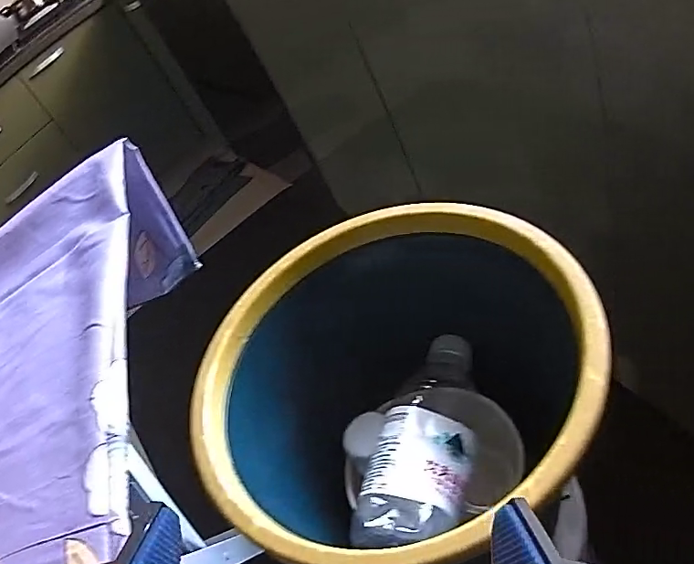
What's the depth to the spot at [645, 302], in cm? 64 centimetres
Less than 60 centimetres from the camera: is that where the spot at [39, 45] is? Write 1 for yes and 0 for no. 0
Work out how far the spot at [666, 544] is from the camera's viewpoint. (Unit: cm) 67 centimetres
In three-dimensional space, how far apart are the spot at [219, 227] and the spot at [666, 544], in cm? 147 centimetres
ok so the spot at [219, 227] and the spot at [162, 23], which one is further away from the camera in this shot the spot at [219, 227]
depth check: the spot at [21, 170] vs the spot at [358, 27], which is farther the spot at [21, 170]
